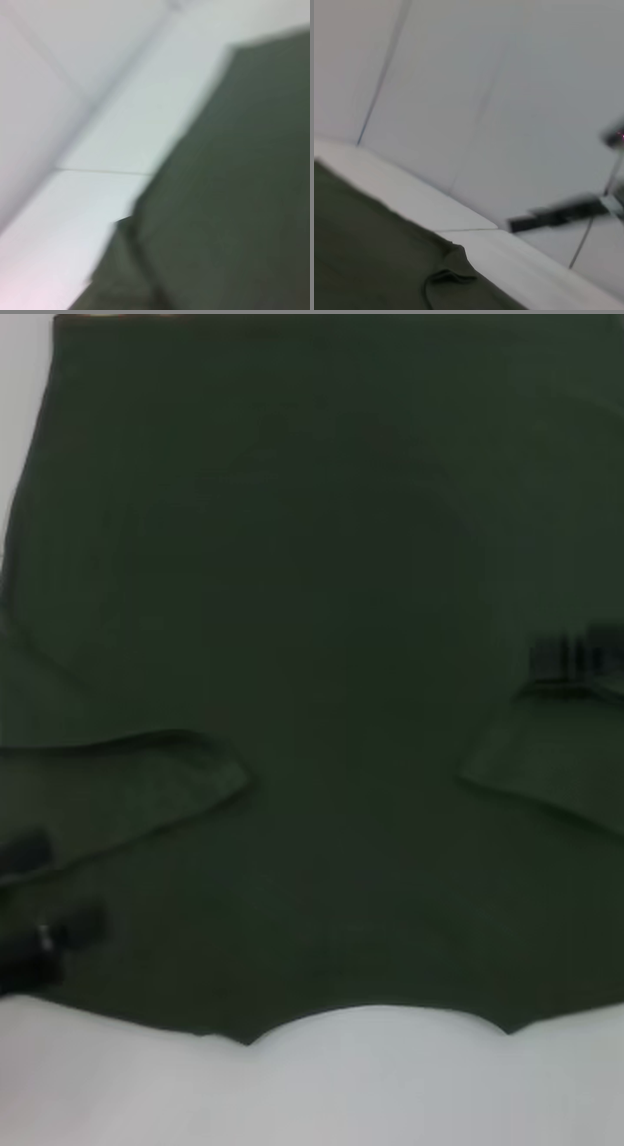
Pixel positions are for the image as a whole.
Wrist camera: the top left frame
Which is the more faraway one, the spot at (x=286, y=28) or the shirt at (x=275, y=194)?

The spot at (x=286, y=28).

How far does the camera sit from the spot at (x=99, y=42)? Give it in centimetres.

Approximately 95.5 cm.

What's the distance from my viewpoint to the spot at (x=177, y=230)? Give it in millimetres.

Approximately 500 mm.

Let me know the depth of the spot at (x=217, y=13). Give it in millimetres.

Approximately 1087 mm.

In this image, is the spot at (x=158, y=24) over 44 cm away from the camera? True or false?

True.

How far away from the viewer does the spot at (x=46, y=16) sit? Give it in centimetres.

Approximately 86.8 cm.

